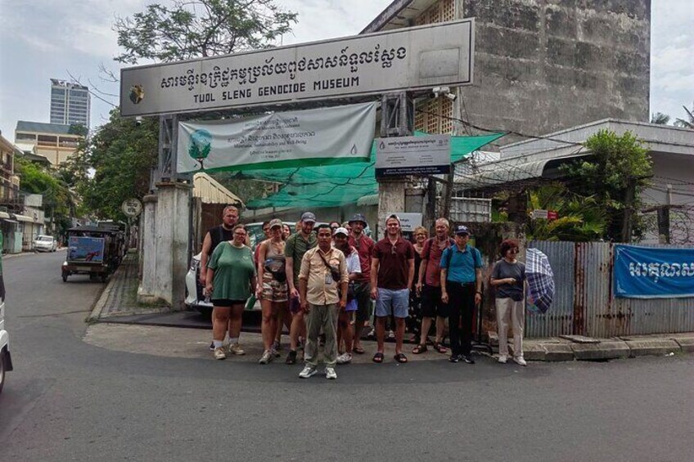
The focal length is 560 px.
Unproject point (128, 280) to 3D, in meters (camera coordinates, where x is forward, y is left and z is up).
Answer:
(19.33, 7.57, -1.73)

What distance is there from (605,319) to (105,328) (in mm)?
8280

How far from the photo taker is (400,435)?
4535mm

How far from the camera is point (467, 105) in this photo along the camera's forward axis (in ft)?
67.5

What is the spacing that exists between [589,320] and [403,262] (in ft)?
11.4

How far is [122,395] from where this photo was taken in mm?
5449

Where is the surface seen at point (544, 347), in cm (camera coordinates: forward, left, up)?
(782, -278, -164)

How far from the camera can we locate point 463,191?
13062 mm

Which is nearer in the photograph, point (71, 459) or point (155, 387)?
point (71, 459)

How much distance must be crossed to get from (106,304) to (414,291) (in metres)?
7.70

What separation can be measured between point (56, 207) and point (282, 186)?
5802cm

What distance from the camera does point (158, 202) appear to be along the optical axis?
11852 millimetres

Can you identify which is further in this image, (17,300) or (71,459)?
(17,300)

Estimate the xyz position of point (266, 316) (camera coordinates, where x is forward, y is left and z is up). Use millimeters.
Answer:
(7117, 1031, -1099)

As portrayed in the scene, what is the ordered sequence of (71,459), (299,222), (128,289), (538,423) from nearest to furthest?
1. (71,459)
2. (538,423)
3. (299,222)
4. (128,289)

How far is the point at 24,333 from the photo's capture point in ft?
29.3

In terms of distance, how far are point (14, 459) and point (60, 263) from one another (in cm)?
3111

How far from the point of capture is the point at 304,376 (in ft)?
20.6

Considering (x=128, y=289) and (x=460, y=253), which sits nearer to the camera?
(x=460, y=253)

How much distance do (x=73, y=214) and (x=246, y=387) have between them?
77.9 meters

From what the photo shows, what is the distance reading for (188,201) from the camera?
11.7 m

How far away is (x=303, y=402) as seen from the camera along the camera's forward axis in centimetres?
535

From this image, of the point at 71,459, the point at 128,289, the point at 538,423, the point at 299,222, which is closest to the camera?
the point at 71,459
